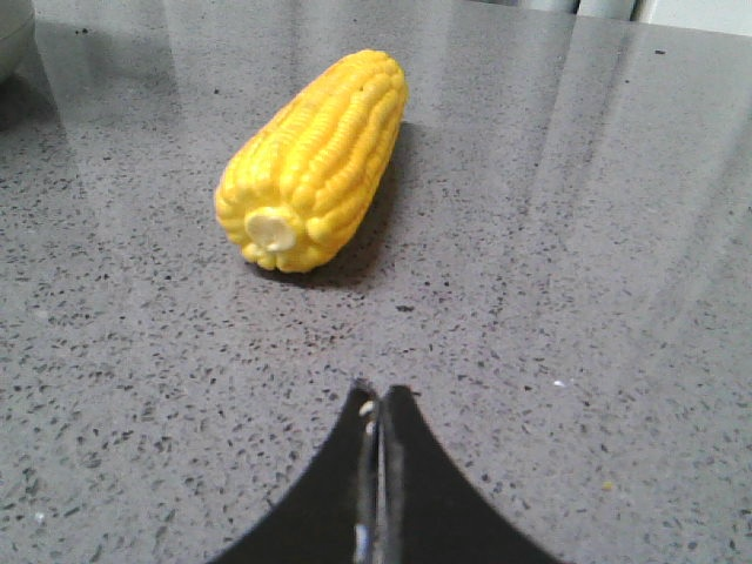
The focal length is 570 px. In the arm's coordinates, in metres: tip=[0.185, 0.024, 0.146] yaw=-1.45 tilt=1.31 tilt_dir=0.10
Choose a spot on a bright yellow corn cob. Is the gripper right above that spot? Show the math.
Bright yellow corn cob: pixel (315, 159)
Where the gripper would land: (374, 533)
Error right in the image ≈ -0.021 m
Error up in the image ≈ 0.108 m
Image right, in the arm's axes = (cos(yaw), sin(yaw)) = (cos(-1.45), sin(-1.45)) = (0.121, -0.993)
Image up, in the arm's axes = (-sin(yaw), cos(yaw)) = (0.993, 0.121)
Move = error right * image right + error up * image up = -0.021 * (0.121, -0.993) + 0.108 * (0.993, 0.121) = (0.105, 0.034) m
New position = tip + move = (0.185, 0.024) + (0.105, 0.034) = (0.290, 0.058) m
Distance to move = sqrt(0.105^2 + 0.034^2) = 0.110 m
Lined up (within 0.02 m)? 0.110 >= 0.02, so no
